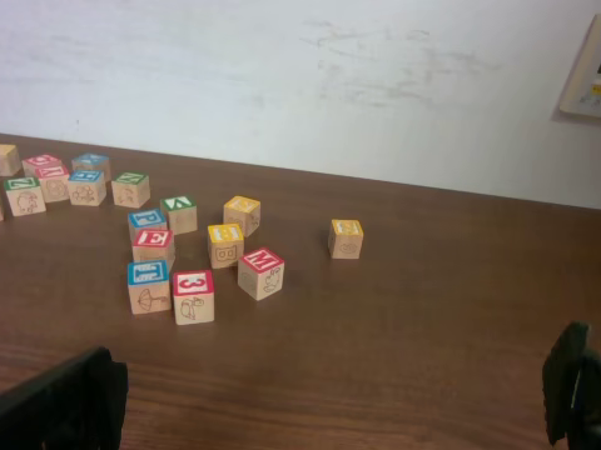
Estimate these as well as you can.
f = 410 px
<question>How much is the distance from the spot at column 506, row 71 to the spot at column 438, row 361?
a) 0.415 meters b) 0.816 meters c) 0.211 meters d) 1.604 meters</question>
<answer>a</answer>
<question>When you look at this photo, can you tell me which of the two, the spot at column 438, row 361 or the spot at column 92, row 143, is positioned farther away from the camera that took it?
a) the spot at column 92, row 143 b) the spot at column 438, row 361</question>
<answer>a</answer>
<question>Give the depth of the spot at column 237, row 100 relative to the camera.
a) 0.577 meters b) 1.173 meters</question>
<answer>a</answer>
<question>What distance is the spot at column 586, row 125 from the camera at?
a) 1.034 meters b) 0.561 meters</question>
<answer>b</answer>
